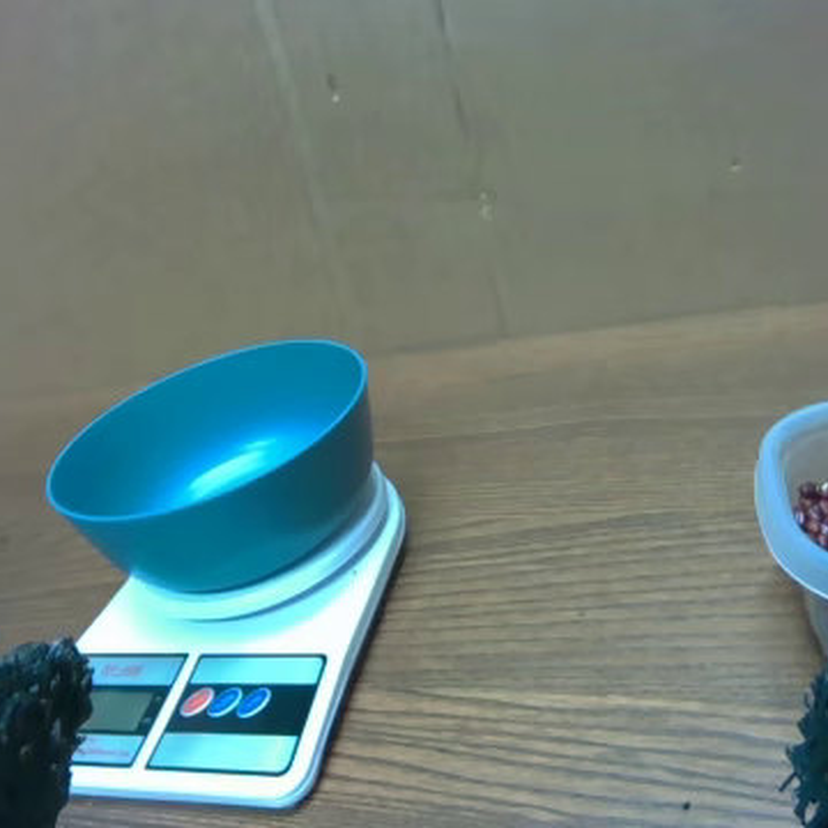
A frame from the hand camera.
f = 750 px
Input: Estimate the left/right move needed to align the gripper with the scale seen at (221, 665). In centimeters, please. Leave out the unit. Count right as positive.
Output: -10.8
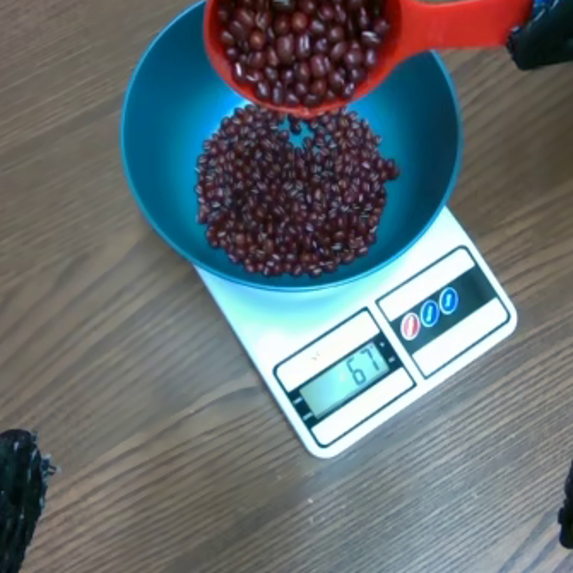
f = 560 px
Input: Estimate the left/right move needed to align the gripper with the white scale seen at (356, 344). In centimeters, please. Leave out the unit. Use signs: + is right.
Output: 2.5
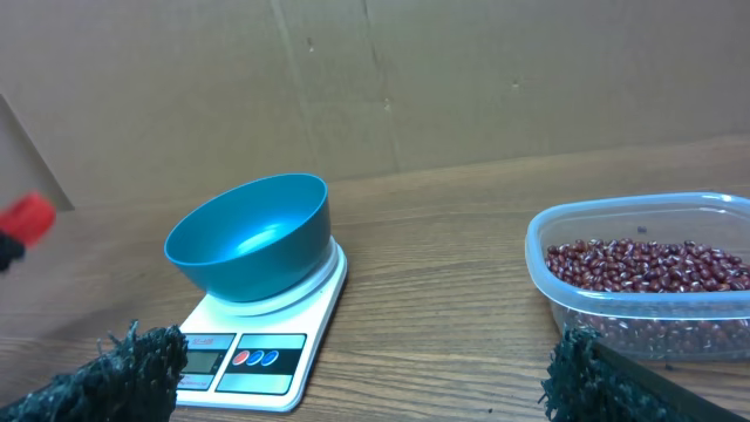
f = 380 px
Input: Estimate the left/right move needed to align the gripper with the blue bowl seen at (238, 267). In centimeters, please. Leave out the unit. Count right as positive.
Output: -11.4
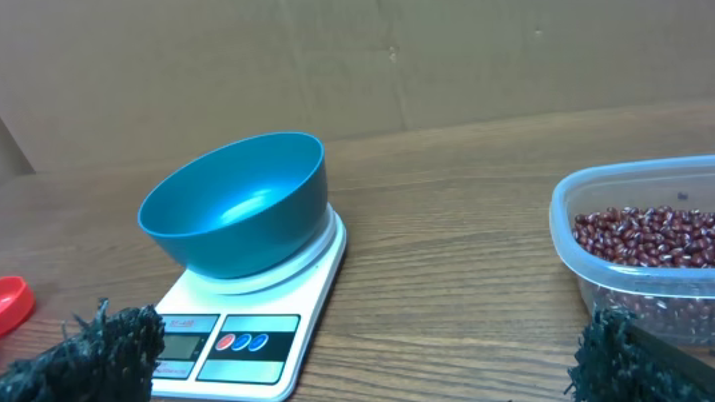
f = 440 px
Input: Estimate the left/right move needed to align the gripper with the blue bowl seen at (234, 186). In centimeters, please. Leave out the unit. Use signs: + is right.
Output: -15.1
